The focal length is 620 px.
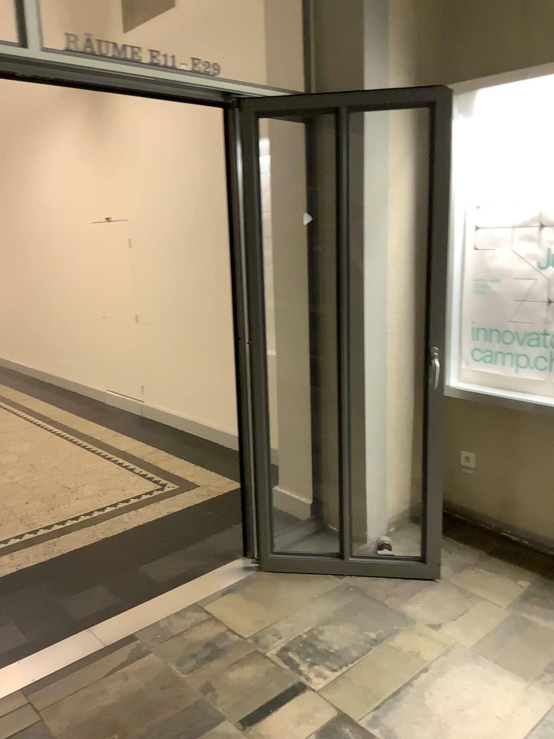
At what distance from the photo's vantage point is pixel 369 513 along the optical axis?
315 cm

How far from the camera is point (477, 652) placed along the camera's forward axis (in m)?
2.35

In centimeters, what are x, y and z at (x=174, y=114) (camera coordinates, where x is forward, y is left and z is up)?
(457, 76, 189)

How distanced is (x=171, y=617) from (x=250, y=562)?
21.2 inches

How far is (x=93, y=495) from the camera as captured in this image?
390 cm

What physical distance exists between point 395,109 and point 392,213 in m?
0.47

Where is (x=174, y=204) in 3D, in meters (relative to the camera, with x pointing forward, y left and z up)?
(4.73, 0.78, 1.26)

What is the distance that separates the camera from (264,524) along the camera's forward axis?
3.08 metres

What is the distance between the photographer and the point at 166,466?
4358 mm

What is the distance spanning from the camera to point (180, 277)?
4.86m

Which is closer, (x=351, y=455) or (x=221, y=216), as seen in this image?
(x=351, y=455)

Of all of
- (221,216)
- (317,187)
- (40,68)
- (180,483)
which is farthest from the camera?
(221,216)

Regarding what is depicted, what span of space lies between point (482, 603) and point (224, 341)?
2766 millimetres

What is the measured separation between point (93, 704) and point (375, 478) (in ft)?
5.29

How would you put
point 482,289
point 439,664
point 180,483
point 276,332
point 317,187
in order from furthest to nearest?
point 180,483 → point 276,332 → point 482,289 → point 317,187 → point 439,664

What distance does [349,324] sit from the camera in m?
2.79

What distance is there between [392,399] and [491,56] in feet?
5.47

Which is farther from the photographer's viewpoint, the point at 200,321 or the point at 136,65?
the point at 200,321

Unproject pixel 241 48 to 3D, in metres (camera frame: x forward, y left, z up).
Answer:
(4.03, 0.23, 2.10)

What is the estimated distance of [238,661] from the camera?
91.3 inches

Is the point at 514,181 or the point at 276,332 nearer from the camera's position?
the point at 514,181

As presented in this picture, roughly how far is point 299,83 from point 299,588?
7.84 ft

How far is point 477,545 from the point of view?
3.16m
